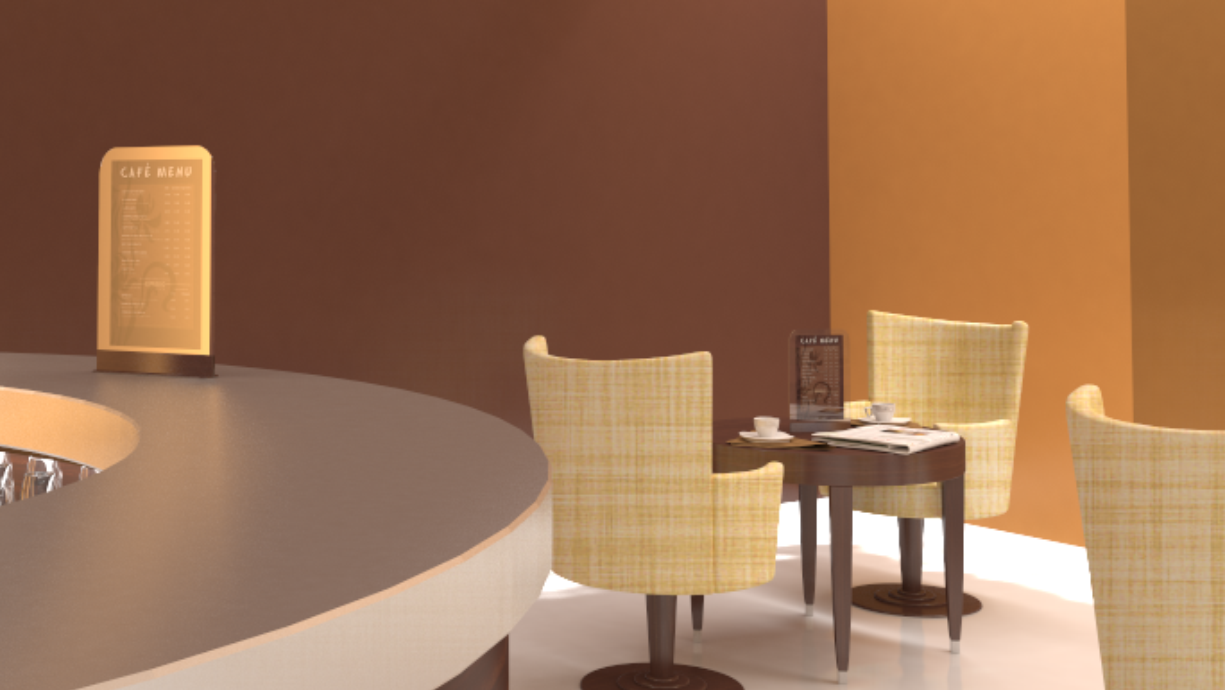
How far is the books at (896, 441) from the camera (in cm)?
493.2
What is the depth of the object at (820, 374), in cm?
520.4
